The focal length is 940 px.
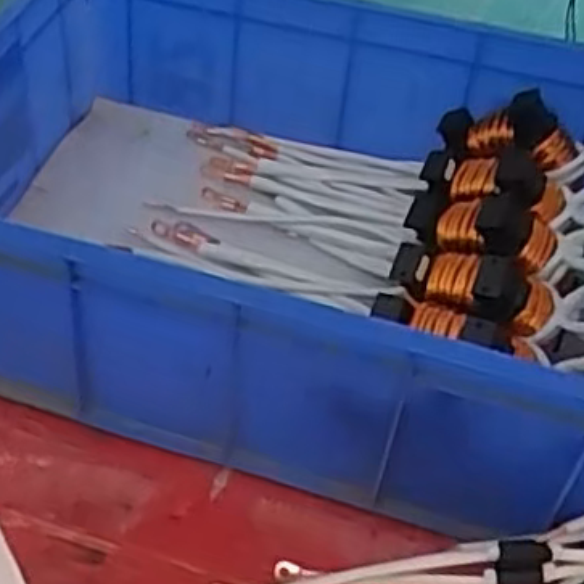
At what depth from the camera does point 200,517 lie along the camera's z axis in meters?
0.720

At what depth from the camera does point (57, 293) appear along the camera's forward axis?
67.0 centimetres

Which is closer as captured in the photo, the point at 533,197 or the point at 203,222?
the point at 533,197

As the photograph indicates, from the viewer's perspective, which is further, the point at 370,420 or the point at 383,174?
the point at 383,174

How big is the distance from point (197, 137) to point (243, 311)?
1.421 feet

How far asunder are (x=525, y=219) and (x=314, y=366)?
0.247 metres

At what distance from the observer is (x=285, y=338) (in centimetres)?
63.8

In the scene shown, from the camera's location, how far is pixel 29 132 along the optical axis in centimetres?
92.6

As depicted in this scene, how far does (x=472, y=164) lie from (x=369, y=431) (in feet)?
0.920

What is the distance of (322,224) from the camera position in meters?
0.918

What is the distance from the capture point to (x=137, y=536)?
706mm

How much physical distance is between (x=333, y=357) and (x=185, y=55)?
460 millimetres

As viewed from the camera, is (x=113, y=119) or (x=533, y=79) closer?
(x=533, y=79)

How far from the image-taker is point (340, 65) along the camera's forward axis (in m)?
0.915

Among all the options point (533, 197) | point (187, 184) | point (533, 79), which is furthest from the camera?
point (187, 184)

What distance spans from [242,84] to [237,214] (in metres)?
0.148

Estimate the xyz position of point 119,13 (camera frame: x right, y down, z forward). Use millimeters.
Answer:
(-180, -291, 953)

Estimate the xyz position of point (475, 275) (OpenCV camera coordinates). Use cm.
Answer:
(14.4, -1.4, 74.9)

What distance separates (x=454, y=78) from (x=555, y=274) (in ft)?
0.745

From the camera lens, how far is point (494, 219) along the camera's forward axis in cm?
79.8

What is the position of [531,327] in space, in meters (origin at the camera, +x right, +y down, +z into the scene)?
(0.187, 0.026, 0.753)

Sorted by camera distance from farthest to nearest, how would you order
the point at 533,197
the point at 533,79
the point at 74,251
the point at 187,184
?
the point at 187,184
the point at 533,79
the point at 533,197
the point at 74,251

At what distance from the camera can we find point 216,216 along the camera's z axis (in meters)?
0.924
